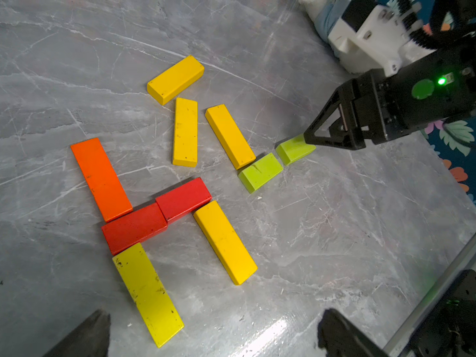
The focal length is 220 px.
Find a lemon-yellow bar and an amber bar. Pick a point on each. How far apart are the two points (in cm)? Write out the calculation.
Lemon-yellow bar: pixel (148, 294), depth ≈ 21.0 cm
Amber bar: pixel (224, 241), depth ≈ 24.9 cm
Gap across the image ≈ 8.3 cm
Depth gap = 24.9 - 21.0 = 3.9 cm
Straight-line distance = sqrt(gap across the image^2 + depth gap^2) = sqrt(8.3^2 + 3.9^2) = 9.2 cm
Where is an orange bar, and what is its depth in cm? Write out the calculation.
Location: (101, 179)
Edge pixels: (84, 141), (119, 216)
Apparent size = sqrt((119 - 84)^2 + (216 - 141)^2) = 83 px
True size ≈ 8.9 cm
Distance = focal length * true size / apparent size = 220 * 8.9 / 83 = 23.6 cm
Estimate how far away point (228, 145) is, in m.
0.299
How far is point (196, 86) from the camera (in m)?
0.335
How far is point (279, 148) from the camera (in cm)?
32.9
